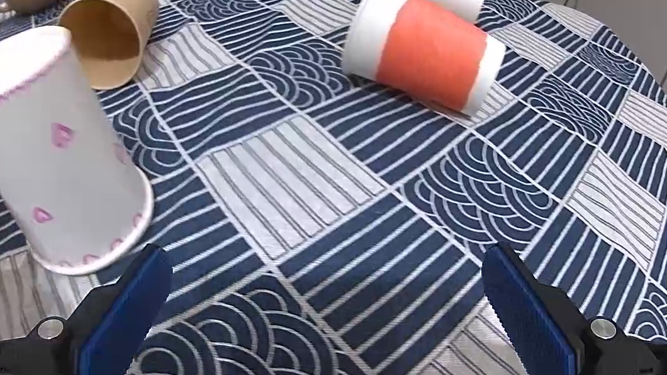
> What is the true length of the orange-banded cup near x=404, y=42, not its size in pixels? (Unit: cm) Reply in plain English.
In the real world, the longest dimension of the orange-banded cup near x=404, y=42 is about 9.0 centimeters.
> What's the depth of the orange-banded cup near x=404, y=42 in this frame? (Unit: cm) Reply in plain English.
Seen from the camera, the orange-banded cup near x=404, y=42 lies at a depth of 21.9 centimeters.
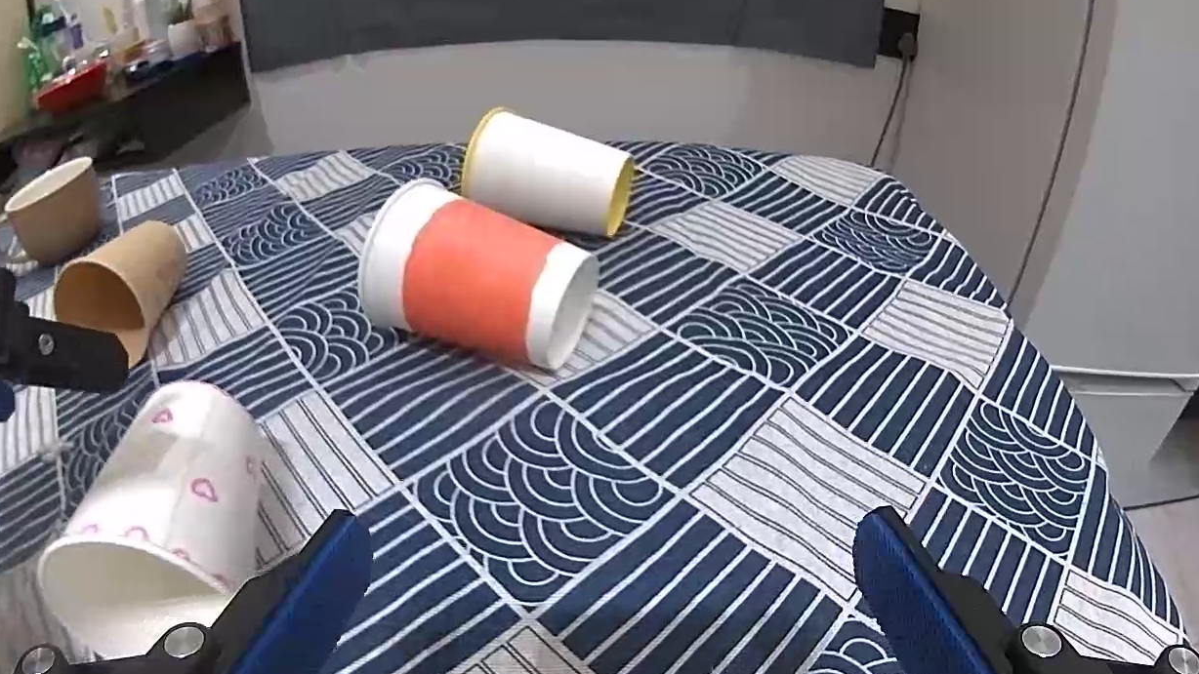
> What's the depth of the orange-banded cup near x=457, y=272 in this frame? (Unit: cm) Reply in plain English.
Seen from the camera, the orange-banded cup near x=457, y=272 lies at a depth of 24.1 centimeters.
